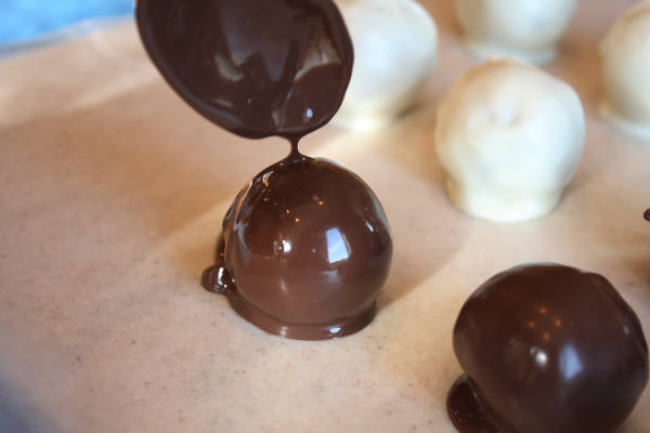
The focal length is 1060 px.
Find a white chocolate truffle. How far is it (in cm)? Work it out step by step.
Position in the image: (509, 141)
Endpoints: (496, 221), (520, 61)
Apparent size = sqrt((520 - 496)^2 + (221 - 61)^2) = 162 px
Actual size: about 3.4 cm
Distance from the camera = focal length * actual size / apparent size = 1060 * 3.4 / 162 = 22.2 cm
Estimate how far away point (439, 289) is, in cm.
21.0
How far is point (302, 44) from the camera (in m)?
0.19
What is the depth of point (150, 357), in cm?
19.1
